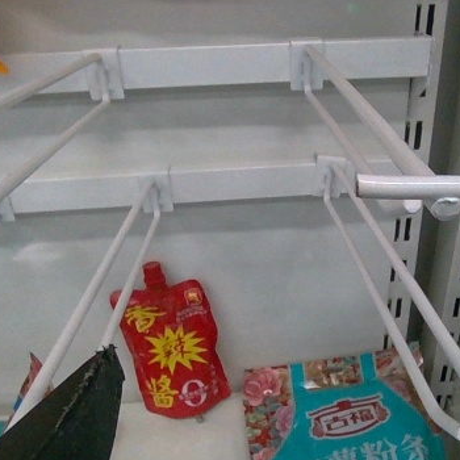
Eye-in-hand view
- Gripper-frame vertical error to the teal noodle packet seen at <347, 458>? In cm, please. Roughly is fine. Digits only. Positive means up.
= -32
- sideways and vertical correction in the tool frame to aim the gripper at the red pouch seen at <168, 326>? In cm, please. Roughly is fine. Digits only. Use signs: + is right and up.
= (-13, -26)
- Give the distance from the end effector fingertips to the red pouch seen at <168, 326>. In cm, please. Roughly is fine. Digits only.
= 45
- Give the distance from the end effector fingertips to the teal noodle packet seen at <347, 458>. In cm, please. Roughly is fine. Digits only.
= 40
